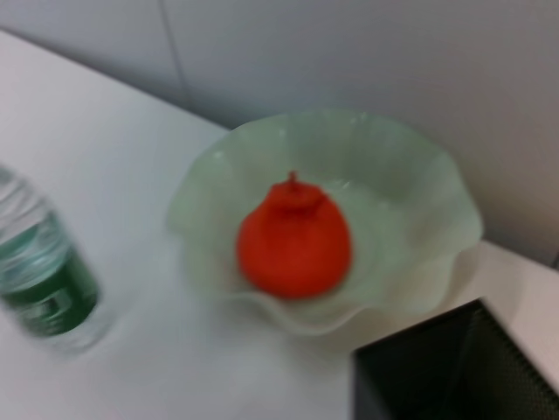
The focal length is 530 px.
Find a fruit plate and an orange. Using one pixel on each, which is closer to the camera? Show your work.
Fruit plate: at (410, 166), depth ≈ 42.2 cm
Orange: at (293, 240), depth ≈ 36.8 cm
Comparison: 36.8 < 42.2
Closer: orange
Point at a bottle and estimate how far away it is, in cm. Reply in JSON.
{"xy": [42, 269], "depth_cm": 31.7}
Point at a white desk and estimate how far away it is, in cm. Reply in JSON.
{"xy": [79, 122], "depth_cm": 56.6}
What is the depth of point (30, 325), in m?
0.34
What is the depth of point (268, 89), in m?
0.51
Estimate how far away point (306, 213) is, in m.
0.37
